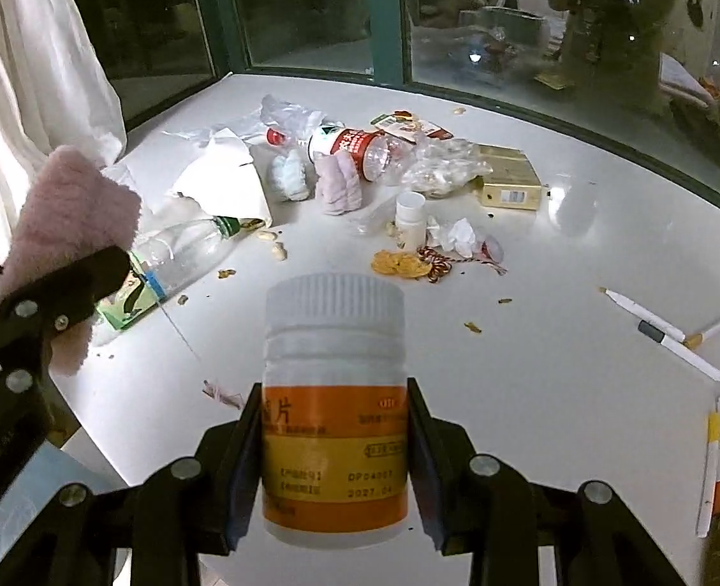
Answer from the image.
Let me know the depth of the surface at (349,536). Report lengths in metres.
Roughly 0.079 m from the viewpoint.
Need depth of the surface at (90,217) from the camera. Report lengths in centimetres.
10.9 cm, roughly.
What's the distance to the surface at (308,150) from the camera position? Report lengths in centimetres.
Roughly 51.0 cm.
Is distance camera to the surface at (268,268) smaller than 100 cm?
Yes
